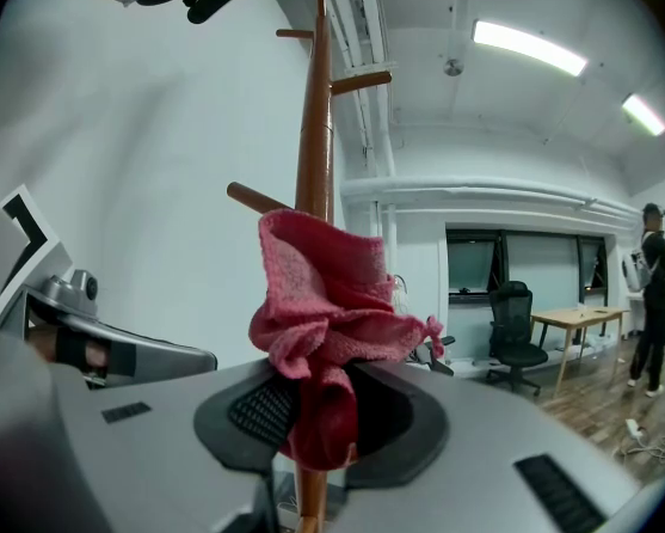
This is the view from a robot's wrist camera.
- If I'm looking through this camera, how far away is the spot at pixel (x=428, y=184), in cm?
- 142.4 centimetres
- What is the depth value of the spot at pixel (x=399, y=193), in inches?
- 62.4 inches
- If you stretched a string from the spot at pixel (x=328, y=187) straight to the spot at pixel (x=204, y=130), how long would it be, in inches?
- 17.1 inches
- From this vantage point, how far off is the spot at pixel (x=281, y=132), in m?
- 0.648 metres
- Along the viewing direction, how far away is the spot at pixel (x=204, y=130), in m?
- 0.309 metres
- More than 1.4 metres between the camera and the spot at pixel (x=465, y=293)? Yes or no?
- Yes
